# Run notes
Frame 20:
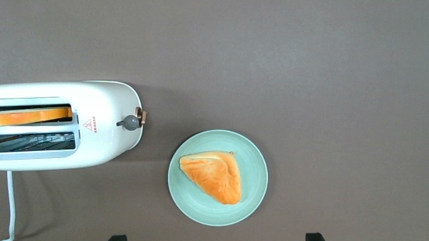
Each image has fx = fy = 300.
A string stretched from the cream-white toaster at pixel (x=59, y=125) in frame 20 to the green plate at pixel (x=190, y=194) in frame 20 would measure 0.278 m.
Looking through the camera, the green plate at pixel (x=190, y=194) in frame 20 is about 0.615 m away.
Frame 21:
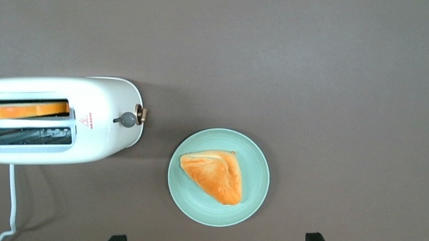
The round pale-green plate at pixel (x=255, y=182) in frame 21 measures 0.201 m across.
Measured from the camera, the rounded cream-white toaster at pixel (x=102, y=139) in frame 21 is 0.441 m away.
